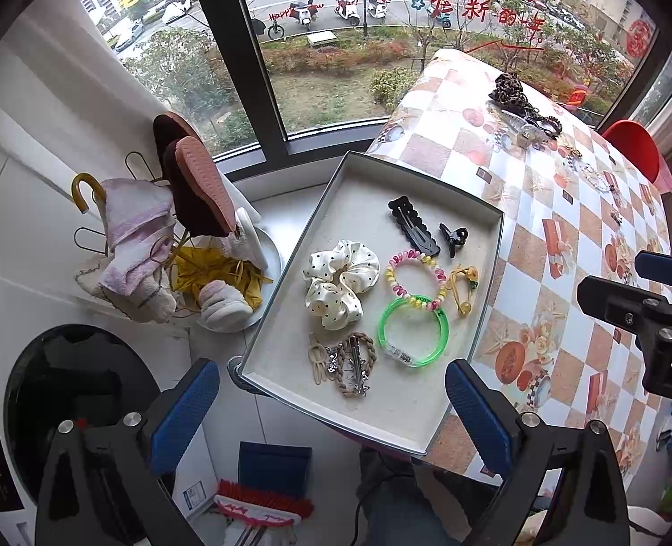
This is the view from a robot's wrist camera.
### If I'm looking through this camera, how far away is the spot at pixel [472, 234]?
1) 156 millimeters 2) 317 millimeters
2

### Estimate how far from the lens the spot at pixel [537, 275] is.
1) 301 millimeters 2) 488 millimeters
1

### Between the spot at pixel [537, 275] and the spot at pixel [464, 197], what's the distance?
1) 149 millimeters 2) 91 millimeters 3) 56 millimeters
1

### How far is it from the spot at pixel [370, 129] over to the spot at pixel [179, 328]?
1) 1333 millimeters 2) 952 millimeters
2

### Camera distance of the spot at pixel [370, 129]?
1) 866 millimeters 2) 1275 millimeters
1

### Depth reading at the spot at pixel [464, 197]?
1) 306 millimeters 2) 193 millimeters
1

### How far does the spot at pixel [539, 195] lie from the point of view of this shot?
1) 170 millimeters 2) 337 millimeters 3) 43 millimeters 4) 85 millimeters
2

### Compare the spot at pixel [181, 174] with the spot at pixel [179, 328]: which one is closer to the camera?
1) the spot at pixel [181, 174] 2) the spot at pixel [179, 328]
1

